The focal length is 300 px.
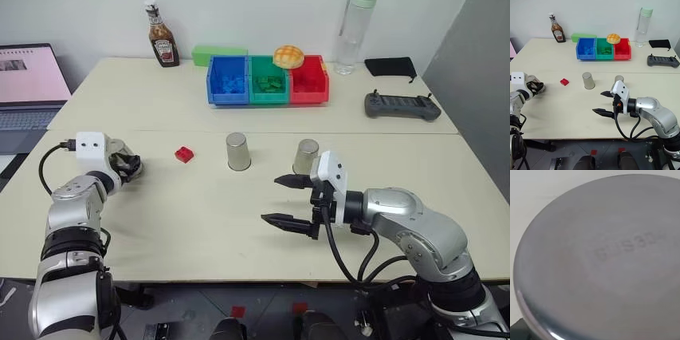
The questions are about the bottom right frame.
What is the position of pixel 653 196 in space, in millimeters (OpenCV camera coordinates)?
(14, -14, 73)

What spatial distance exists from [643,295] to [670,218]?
0.021 meters

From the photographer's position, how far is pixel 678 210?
0.228ft

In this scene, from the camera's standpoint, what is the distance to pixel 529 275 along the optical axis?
0.201 feet

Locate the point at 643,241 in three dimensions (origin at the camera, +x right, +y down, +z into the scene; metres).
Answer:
(0.011, -0.003, 0.065)

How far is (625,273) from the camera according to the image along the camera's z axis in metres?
0.060

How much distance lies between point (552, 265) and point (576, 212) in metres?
0.016

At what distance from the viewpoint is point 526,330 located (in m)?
0.072

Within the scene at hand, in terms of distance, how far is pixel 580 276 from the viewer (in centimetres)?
6.1

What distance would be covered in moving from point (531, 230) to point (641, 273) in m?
0.028

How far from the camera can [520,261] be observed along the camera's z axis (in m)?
0.064

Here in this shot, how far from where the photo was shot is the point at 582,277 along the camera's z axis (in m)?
0.060

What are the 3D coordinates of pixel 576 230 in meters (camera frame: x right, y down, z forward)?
(-0.004, -0.005, 0.069)

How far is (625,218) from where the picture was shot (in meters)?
0.069

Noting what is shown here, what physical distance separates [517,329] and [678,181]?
0.055 m

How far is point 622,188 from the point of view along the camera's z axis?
76mm
